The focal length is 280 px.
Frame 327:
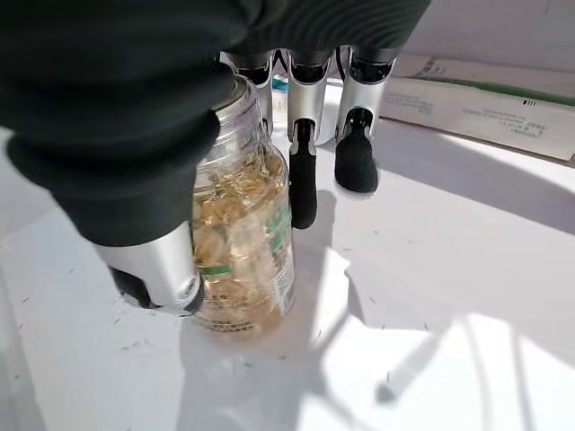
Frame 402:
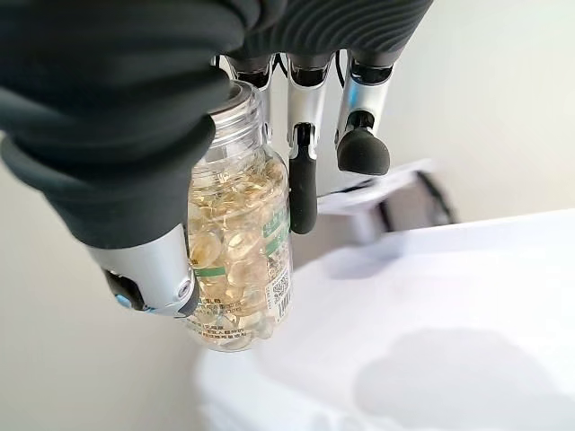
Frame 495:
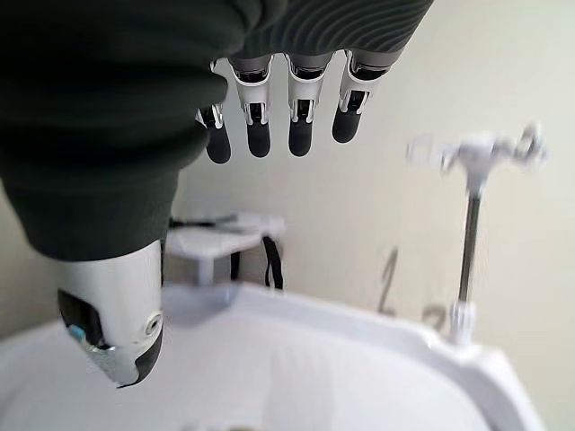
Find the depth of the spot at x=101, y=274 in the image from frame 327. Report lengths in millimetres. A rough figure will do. 186mm
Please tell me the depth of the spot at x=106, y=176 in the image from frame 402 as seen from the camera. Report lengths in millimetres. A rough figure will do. 54mm
